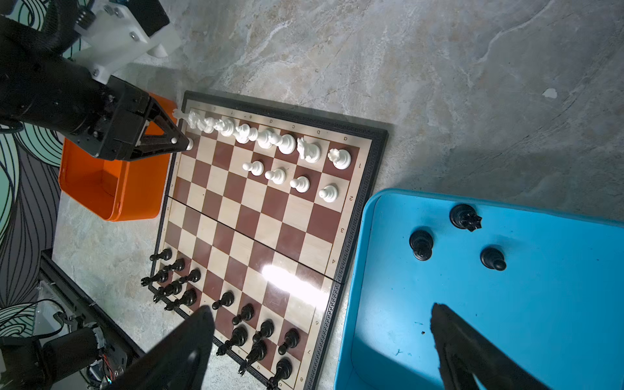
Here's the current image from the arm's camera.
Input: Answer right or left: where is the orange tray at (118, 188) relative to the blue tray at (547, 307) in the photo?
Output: Left.
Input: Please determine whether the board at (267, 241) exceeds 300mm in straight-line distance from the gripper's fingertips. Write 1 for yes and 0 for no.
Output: 0
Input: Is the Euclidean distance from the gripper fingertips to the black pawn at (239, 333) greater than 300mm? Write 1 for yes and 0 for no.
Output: 0
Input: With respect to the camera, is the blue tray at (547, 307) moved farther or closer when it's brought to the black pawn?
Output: Farther.
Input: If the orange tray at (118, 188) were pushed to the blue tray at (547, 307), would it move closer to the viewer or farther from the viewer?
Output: Closer.
